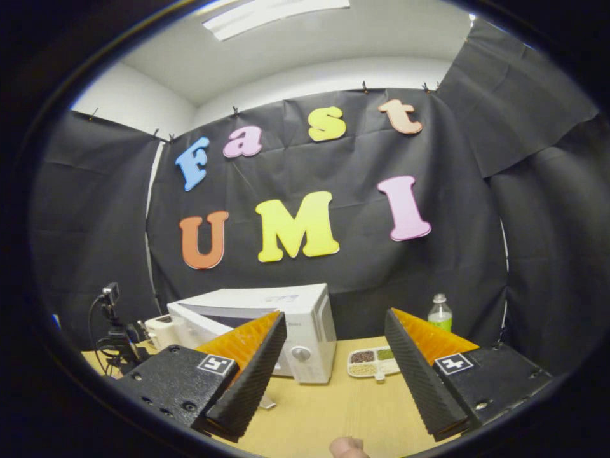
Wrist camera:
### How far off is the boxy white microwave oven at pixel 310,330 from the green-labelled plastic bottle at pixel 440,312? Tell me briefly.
It's about 30.7 cm.

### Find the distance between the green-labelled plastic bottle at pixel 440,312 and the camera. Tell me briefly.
Around 36.1 cm.

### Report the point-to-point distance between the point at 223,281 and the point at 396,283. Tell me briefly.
I'd say 75.9 cm.

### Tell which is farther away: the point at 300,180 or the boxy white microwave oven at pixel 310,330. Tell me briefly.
The point at 300,180 is further.

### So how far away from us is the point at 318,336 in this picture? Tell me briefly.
Roughly 37.5 cm from the viewpoint.

